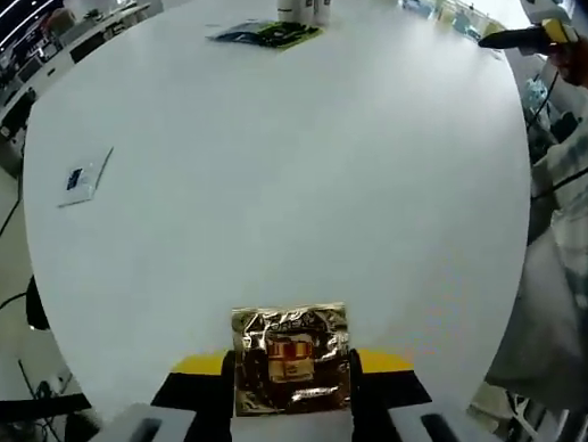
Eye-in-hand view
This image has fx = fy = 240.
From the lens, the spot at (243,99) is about 20.8 cm away.
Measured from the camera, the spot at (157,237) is 14.4 cm away.
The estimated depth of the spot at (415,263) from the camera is 14.0 cm.
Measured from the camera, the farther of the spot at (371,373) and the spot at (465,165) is the spot at (465,165).
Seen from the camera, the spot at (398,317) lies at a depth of 12.5 cm.
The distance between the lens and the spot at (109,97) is 23.9 cm.
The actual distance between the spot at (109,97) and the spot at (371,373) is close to 41.9 cm.
